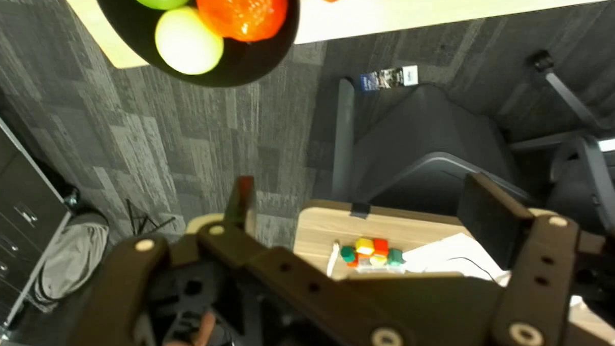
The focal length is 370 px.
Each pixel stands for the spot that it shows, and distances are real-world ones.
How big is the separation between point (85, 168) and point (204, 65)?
186.4 cm

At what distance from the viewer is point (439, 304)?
3.36 inches

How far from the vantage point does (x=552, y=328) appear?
0.07 meters

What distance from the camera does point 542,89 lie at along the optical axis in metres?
1.21

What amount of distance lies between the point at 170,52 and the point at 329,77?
38.77 inches

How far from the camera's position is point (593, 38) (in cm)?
107.0

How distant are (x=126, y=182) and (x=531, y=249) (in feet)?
6.88

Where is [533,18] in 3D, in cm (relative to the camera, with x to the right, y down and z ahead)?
(63.0, -43.1, 105.4)

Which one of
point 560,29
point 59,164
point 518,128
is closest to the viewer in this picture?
point 560,29

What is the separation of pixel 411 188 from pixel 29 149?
1841 millimetres

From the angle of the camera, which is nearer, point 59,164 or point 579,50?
point 579,50

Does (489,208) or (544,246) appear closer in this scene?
(544,246)

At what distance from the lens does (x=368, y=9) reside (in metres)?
0.36

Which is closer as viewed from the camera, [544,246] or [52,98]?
[544,246]

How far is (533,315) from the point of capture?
0.07 meters

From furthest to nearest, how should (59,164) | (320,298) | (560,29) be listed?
(59,164), (560,29), (320,298)

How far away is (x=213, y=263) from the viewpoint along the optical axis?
0.10 m

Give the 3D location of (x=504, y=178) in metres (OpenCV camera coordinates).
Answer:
(0.615, 0.018, 1.170)

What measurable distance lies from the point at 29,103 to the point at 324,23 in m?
1.72

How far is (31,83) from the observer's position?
58.95 inches

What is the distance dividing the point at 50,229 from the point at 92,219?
27.7 centimetres

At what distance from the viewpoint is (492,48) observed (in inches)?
44.56

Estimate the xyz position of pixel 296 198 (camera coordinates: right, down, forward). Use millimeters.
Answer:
(-55, 126, 1808)
